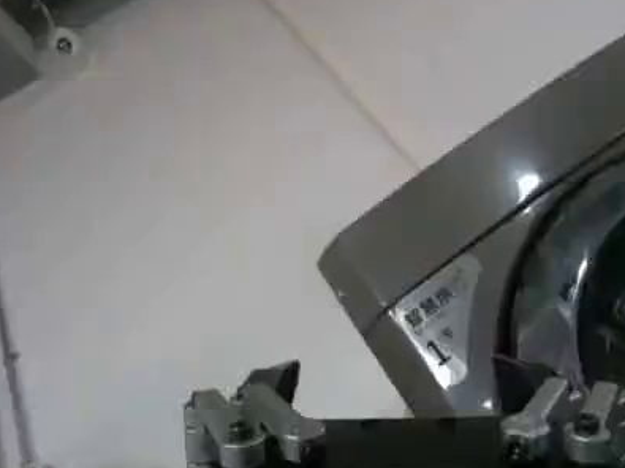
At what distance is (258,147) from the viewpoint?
6.190ft

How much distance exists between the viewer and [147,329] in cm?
165.2

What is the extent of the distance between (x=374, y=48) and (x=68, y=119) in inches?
51.45

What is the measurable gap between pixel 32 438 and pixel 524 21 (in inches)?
81.15

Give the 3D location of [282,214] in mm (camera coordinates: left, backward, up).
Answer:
(90, -1703, 62)

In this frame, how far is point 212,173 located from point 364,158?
21.65 inches

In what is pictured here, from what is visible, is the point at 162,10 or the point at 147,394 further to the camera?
the point at 162,10

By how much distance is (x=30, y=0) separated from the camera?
8.833 ft

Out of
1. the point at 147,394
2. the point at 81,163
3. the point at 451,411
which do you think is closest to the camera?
the point at 451,411

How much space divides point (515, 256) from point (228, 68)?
177.9 cm

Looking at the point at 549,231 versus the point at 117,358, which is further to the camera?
the point at 117,358

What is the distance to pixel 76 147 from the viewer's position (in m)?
2.21

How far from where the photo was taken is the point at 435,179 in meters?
0.72

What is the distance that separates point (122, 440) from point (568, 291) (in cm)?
133.6

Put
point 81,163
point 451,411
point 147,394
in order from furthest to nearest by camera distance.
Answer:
point 81,163
point 147,394
point 451,411

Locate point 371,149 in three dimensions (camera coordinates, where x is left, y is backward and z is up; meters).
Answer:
(-0.197, -1.718, 0.277)

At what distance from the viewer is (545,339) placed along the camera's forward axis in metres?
0.54

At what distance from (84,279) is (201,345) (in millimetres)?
542

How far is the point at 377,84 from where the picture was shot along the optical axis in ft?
6.08

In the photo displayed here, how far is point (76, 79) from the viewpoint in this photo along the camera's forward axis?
2452mm

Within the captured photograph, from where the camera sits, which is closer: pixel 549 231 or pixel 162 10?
pixel 549 231

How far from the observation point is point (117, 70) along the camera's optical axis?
2390 millimetres

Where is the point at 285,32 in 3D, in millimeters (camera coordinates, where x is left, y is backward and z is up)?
(100, -2161, 812)
